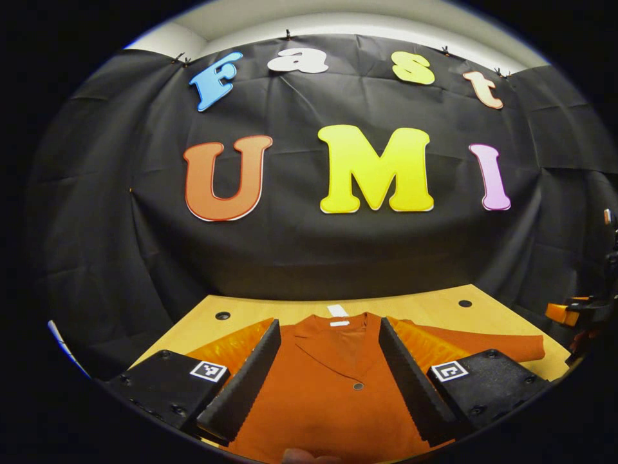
Estimate the real-world distance between the rust-orange garment seen at column 323, row 386 and the black cloth wall seen at column 336, row 245. Measure in cm. -> 43.1 centimetres
Estimate the real-world distance between the white neck tag seen at column 337, row 310 and point column 202, row 251. Measure in cm. -> 50.0 centimetres
Estimate the real-world distance between the small button seen at column 358, row 386 and the wooden table seen at column 439, row 303. Measure in cm. -> 44.9 centimetres
